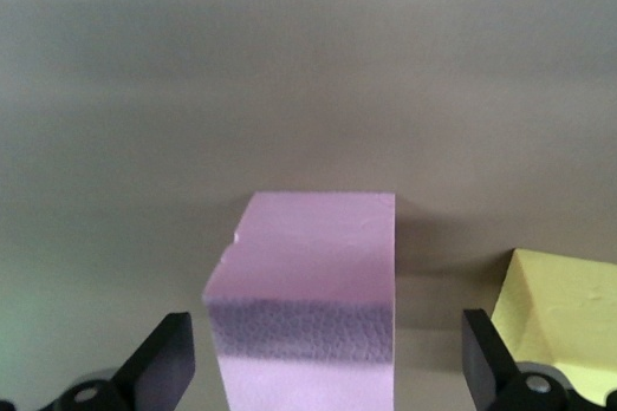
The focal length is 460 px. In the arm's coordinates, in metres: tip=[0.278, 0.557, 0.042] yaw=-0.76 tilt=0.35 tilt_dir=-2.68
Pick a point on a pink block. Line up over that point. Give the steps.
Pink block: pixel (306, 306)
Spot straight below the gripper: (329, 316)
Offset right in the image: about -0.002 m
Offset up in the image: about 0.023 m
Image right, in the arm's axes = (cos(yaw), sin(yaw)) = (cos(-0.76), sin(-0.76)) = (0.725, -0.689)
Image up, in the arm's axes = (-sin(yaw), cos(yaw)) = (0.689, 0.725)
Move = offset right * image right + offset up * image up = -0.002 * (0.725, -0.689) + 0.023 * (0.689, 0.725) = (0.014, 0.018) m
Target = tip + move = (0.278, 0.557) + (0.014, 0.018) = (0.292, 0.575) m
Distance to move = sqrt(0.014^2 + 0.018^2) = 0.023 m
Lined up to begin with (within 0.02 m)? 0.023 >= 0.02, so no
